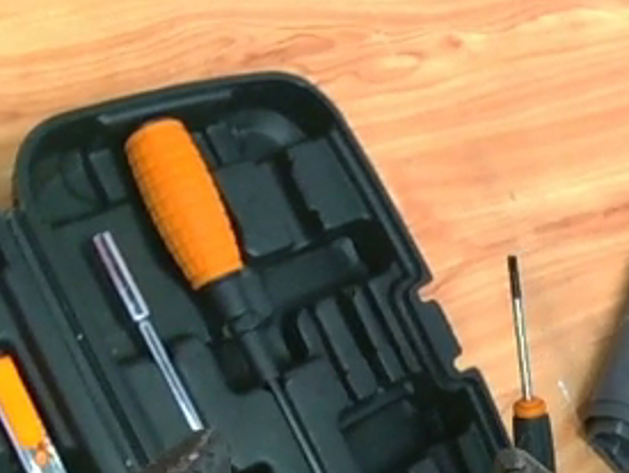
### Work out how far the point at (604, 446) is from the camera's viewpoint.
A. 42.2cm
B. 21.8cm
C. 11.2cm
A. 42.2cm

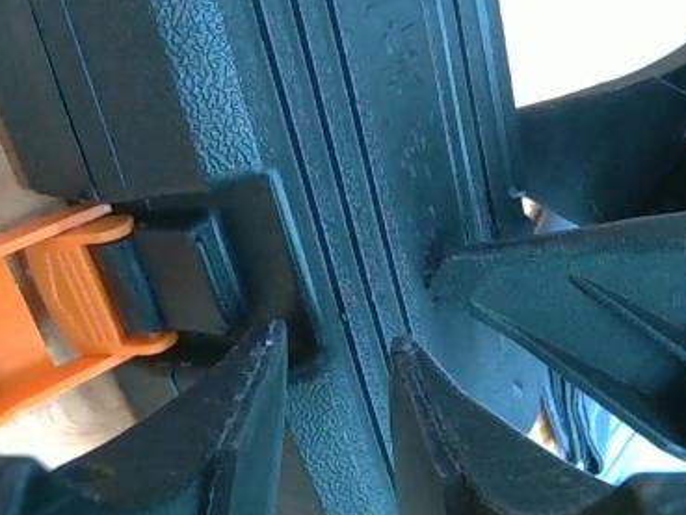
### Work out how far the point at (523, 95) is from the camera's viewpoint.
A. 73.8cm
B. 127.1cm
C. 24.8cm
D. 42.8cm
D. 42.8cm

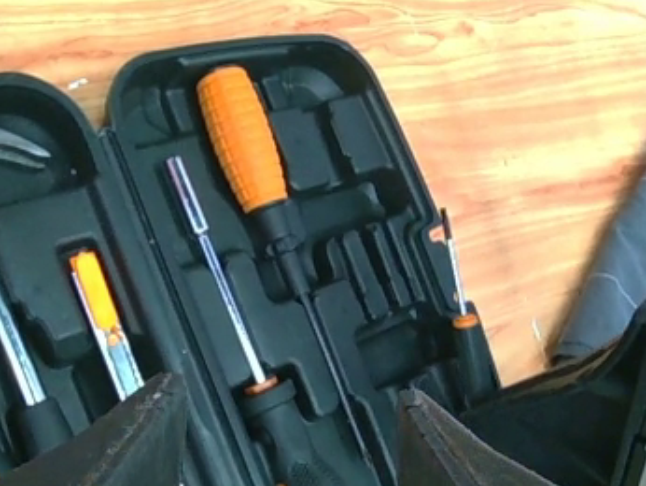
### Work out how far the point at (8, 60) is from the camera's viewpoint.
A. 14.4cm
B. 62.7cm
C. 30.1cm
C. 30.1cm

